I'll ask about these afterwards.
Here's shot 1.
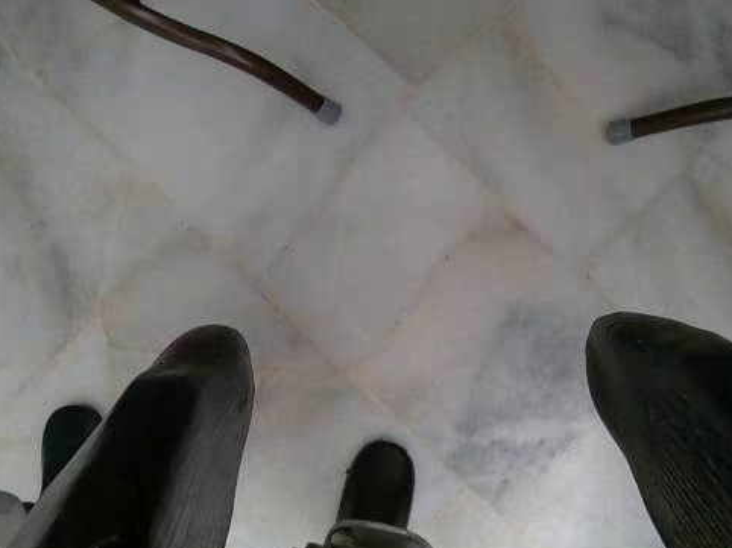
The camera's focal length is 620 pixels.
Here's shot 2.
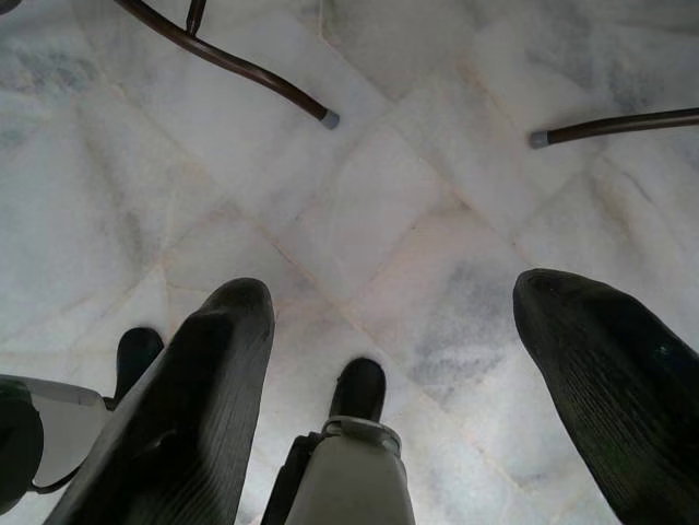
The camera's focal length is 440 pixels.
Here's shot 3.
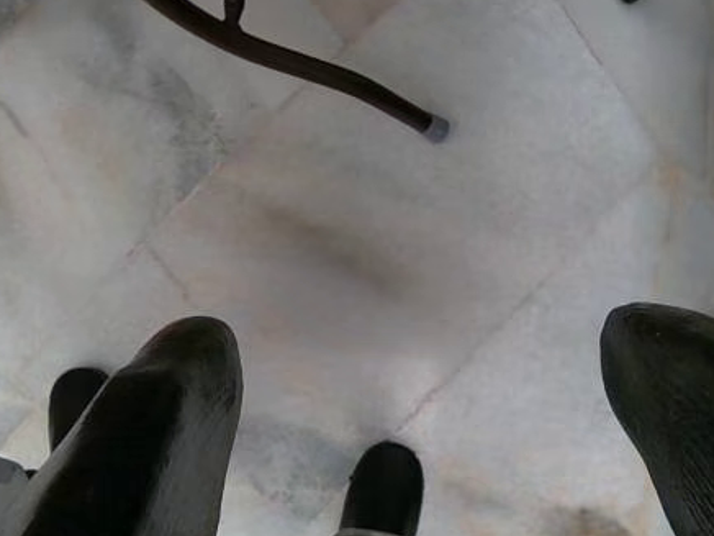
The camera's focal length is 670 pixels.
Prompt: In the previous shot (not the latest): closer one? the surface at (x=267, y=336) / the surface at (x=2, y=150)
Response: Closer: the surface at (x=267, y=336)

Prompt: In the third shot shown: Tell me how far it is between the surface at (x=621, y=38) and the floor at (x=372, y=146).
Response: 11.5 inches

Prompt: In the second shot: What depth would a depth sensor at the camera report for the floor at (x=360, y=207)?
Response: Approximately 26.9 inches.

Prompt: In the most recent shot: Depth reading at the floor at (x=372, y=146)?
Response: The depth is 27.1 inches.

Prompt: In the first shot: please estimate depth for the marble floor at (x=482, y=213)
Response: Maybe 27.2 inches.

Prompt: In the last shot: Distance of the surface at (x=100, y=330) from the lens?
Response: Looks like 26.2 inches.

